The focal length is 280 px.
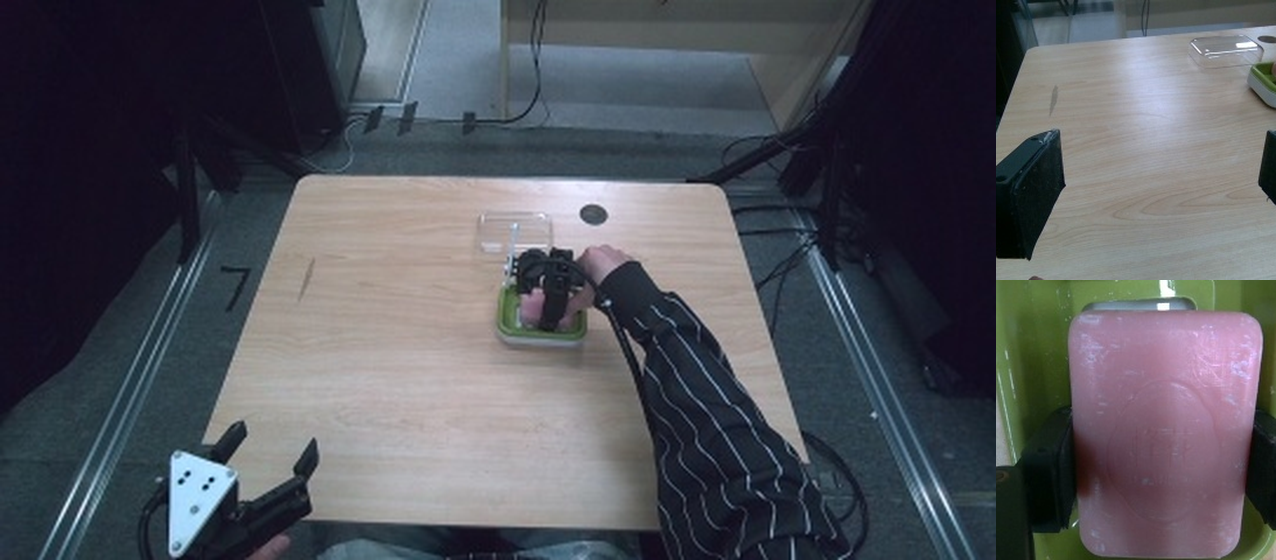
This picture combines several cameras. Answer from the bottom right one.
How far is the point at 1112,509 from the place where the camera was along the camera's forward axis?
2.84 inches

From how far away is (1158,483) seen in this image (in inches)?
2.70

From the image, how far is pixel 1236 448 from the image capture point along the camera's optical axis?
0.07 m

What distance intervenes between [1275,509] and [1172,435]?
0.03 meters

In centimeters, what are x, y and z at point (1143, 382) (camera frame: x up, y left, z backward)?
(0.9, -0.2, -6.3)

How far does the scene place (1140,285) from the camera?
100 millimetres

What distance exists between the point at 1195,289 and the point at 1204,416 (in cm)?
5.9

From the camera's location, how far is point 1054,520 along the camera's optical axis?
0.214ft

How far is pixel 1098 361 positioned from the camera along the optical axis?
6.3 cm

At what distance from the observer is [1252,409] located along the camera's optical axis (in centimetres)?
6.6

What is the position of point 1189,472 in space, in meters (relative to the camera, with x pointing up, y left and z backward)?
(-0.013, -0.013, -0.067)

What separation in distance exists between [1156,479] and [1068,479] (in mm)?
22

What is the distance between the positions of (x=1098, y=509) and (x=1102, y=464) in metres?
0.01

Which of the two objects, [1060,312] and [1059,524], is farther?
[1060,312]

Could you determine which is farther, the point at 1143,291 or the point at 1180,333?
the point at 1143,291

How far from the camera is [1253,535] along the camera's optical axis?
0.326ft

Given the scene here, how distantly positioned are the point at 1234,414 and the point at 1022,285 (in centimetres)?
7.0

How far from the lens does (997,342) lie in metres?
0.08

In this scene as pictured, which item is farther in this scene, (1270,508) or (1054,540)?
(1054,540)

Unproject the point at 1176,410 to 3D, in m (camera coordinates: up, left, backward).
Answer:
(0.002, -0.009, -0.064)
